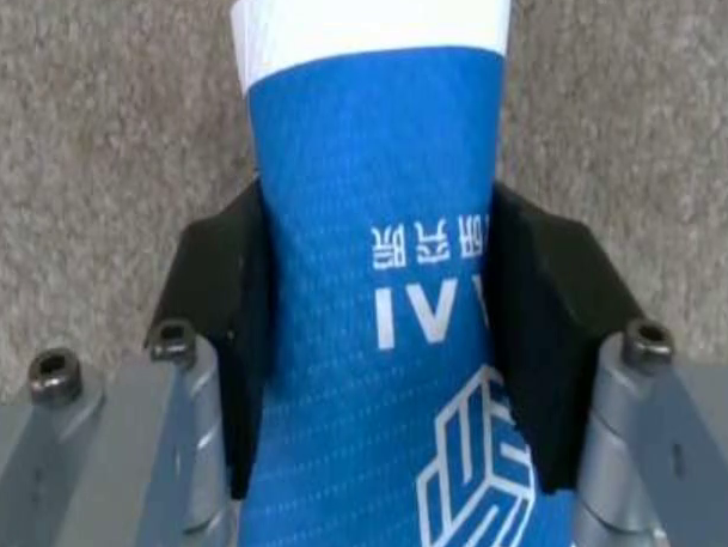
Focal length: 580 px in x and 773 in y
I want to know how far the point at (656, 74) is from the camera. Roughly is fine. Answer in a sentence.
The range from the camera to the point at (656, 74) is 17 cm.

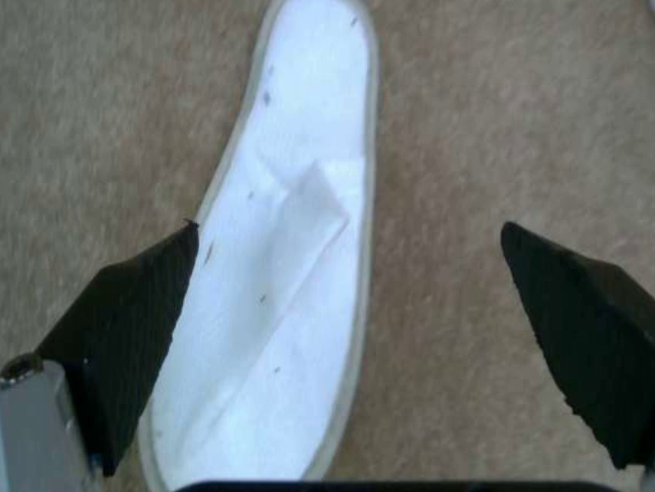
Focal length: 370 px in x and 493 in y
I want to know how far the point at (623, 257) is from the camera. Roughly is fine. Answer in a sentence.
The range from the camera to the point at (623, 257) is 29 cm.

